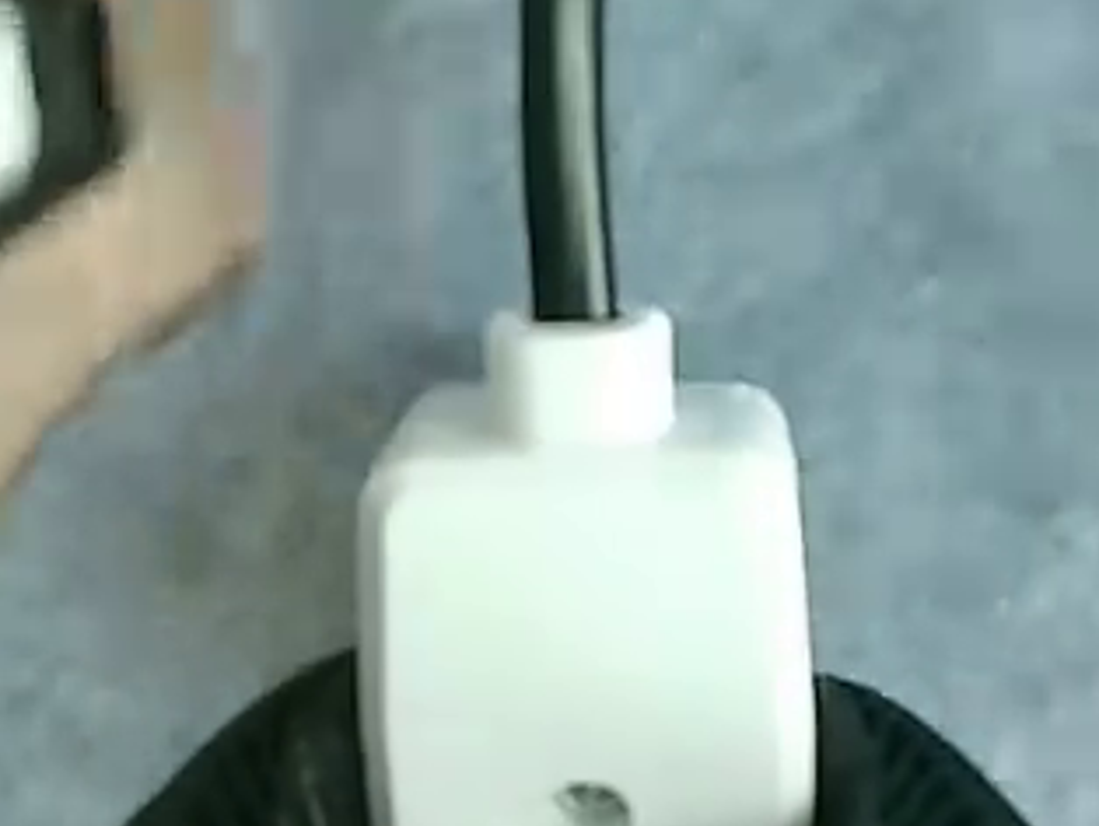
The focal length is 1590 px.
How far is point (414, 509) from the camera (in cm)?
10.7
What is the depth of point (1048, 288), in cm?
13.4
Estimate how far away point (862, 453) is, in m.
0.140
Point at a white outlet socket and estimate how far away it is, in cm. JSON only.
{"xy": [593, 726], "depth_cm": 11.0}
